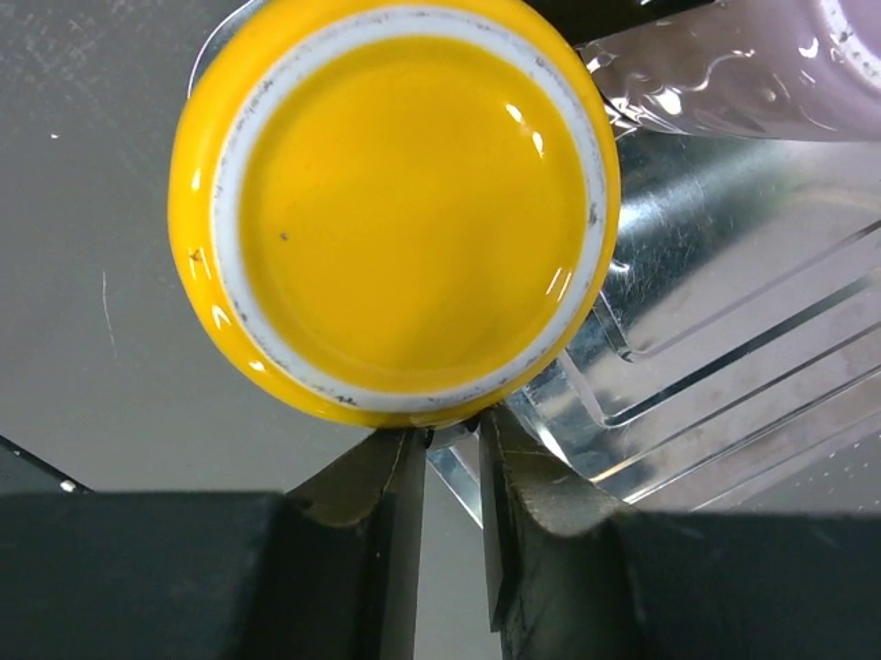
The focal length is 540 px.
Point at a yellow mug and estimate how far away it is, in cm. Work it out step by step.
Position in the image: (395, 186)
Opposite edges: (170, 213), (617, 213)
Apparent size = 617 - 170 = 447 px
True size: about 8.0 cm
Distance = focal length * true size / apparent size = 540 * 8.0 / 447 = 9.7 cm
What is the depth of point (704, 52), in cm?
17.1
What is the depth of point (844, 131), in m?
0.188
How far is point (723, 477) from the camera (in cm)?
24.1
